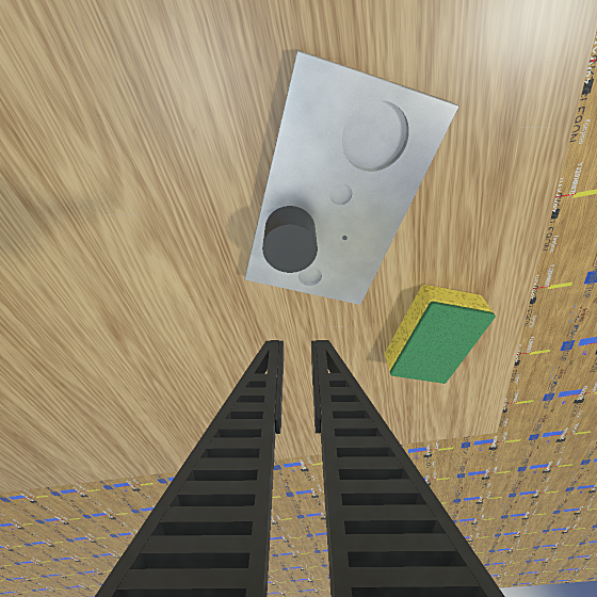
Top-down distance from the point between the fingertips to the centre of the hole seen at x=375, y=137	2.6 inches
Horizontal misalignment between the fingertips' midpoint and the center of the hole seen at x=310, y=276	3.8 inches
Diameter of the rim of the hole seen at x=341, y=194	0.7 inches
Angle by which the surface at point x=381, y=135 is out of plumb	90°
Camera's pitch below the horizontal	52°
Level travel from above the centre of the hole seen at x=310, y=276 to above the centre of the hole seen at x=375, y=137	5.2 inches
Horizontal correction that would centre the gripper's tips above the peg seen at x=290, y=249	1.8 inches
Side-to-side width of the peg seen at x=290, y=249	1.7 inches
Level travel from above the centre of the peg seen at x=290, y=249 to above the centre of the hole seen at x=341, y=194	2.1 inches
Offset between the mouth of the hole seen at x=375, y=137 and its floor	0.3 inches
